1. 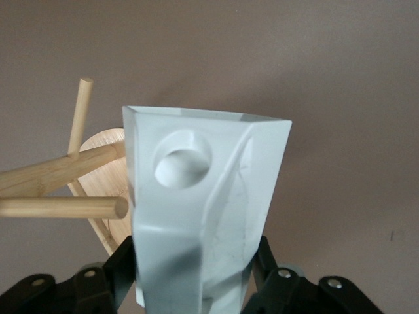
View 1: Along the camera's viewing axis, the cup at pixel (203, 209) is 11 cm out.
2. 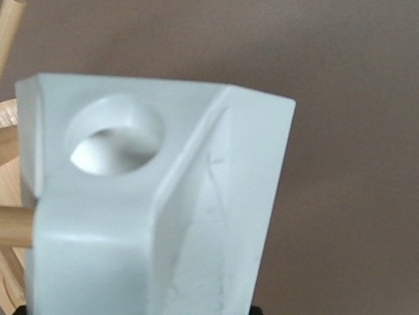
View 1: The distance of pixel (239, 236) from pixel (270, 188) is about 3 cm.
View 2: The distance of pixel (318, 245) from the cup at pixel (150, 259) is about 35 cm.
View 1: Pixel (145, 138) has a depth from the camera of 11 cm.
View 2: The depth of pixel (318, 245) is 43 cm.
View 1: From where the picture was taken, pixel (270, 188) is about 13 cm away.
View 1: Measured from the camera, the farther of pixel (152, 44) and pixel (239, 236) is pixel (152, 44).
